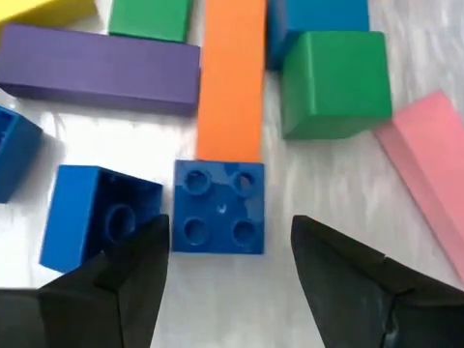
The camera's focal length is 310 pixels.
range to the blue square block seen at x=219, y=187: 0.110 metres
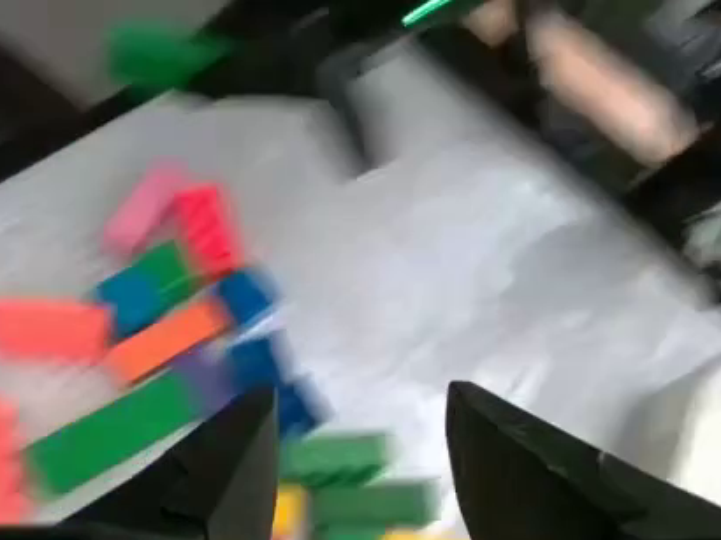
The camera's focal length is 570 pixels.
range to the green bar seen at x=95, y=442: 0.308 metres
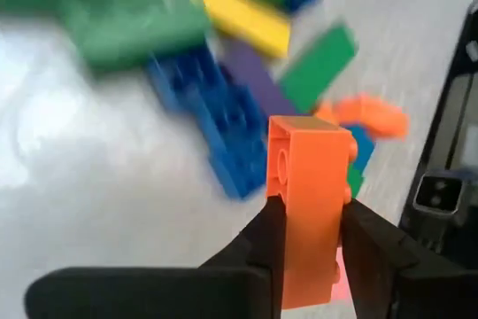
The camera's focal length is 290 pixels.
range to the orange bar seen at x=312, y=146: 0.088 metres
